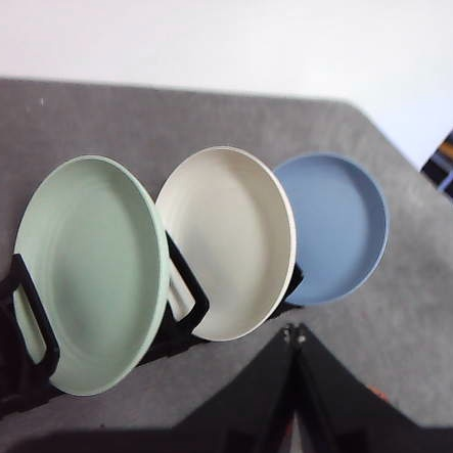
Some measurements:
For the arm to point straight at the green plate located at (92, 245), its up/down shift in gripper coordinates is 7.6cm down.
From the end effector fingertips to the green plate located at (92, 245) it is 34.9cm.
